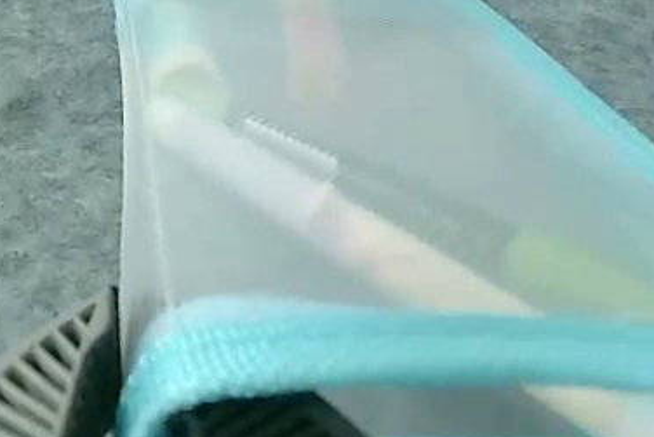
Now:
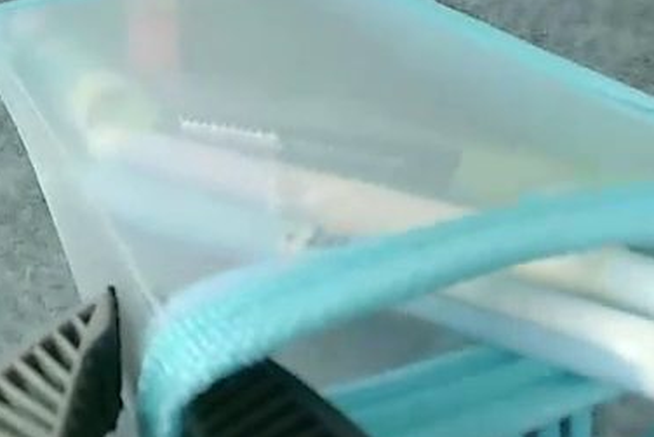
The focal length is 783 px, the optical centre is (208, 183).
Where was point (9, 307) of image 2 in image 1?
hidden
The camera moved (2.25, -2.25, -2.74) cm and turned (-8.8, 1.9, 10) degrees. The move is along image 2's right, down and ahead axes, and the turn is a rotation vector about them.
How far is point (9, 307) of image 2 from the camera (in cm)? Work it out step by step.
Match in image 1: hidden, so can't triangulate
Depth by eye ≈ 24.1 cm
